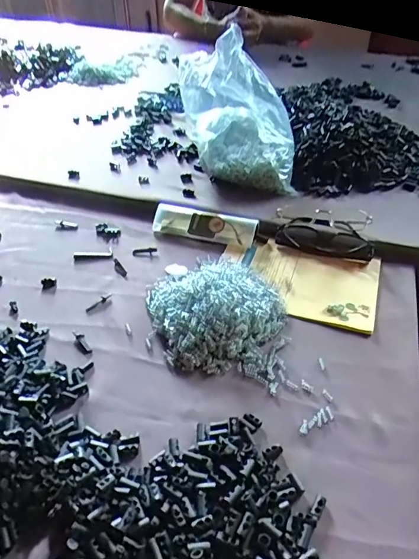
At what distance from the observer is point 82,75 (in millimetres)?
1169

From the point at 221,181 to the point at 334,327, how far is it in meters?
0.329

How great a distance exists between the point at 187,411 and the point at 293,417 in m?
0.106

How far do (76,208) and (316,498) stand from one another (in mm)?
553

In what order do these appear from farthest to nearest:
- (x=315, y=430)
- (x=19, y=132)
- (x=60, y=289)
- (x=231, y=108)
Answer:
(x=19, y=132), (x=231, y=108), (x=60, y=289), (x=315, y=430)

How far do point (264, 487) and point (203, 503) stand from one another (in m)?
0.055

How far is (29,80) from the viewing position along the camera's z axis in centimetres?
113.6

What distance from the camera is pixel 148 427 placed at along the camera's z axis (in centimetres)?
43.7

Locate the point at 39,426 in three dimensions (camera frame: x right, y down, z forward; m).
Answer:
(-0.159, 0.138, 0.420)

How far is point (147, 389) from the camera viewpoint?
1.547 feet

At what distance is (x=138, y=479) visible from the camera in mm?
393

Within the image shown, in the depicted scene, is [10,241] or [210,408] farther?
[10,241]

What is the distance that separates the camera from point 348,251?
0.617 metres

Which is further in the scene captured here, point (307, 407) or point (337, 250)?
point (337, 250)

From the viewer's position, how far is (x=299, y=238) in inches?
24.85

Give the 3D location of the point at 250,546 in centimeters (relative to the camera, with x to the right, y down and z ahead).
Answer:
(3.3, 21.1, 35.4)

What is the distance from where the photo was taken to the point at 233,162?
72.2 centimetres

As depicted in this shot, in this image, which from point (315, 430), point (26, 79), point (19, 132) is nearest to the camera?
point (315, 430)

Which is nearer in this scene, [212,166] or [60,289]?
[60,289]

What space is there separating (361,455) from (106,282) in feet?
1.211

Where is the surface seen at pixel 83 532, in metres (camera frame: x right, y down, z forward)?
(-0.099, 0.198, 0.351)

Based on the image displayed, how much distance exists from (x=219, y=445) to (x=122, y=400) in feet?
0.379

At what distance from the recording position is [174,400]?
0.463 m
